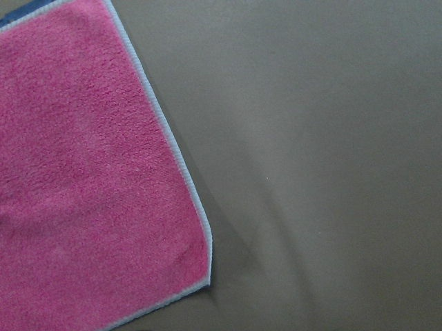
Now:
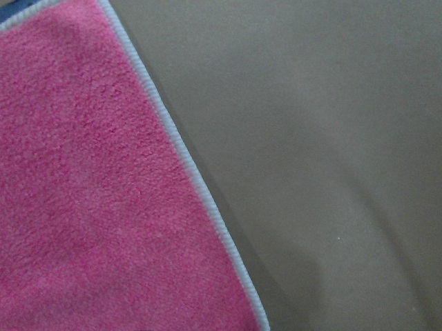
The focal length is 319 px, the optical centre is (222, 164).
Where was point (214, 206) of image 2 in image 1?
[178, 150]
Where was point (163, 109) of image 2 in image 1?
[145, 79]
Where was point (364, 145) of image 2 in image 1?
[289, 112]
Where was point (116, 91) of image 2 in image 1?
[112, 64]
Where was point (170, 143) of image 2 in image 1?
[149, 103]
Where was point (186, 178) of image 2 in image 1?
[159, 129]
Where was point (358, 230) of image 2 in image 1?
[282, 173]
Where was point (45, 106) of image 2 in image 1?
[60, 73]
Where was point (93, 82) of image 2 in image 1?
[96, 57]
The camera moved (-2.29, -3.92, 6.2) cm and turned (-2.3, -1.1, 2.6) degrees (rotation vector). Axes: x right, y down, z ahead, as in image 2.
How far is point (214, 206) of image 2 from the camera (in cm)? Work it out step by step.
Match in image 1: (178, 150)
Lens distortion: small
Corrected for the turn = (178, 150) rotated by (2.3, 1.1, -2.6) degrees = (183, 139)
Parallax in y = 139 − 206 = -67 px
Pixels from centre = 139 − 164 = -25 px
Depth = (focal length × move down − pixels from centre × move ahead) / parallax = (319 × (-3.92) − (-25) × 6.2) / (-67) = (-1250.48 − (-155)) / (-67) = -1095.48 / (-67) = 16.4 cm
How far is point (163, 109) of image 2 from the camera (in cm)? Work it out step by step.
Match in image 1: (145, 79)
Lens distortion: small
Corrected for the turn = (145, 79) rotated by (2.3, 1.1, -2.6) degrees = (147, 69)
Parallax in y = 69 − 109 = -40 px
Pixels from centre = 69 − 164 = -95 px
Depth = (focal length × move down − pixels from centre × move ahead) / parallax = (319 × (-3.92) − (-95) × 6.2) / (-40) = (-1250.48 − (-589)) / (-40) = -661.48 / (-40) = 16.5 cm
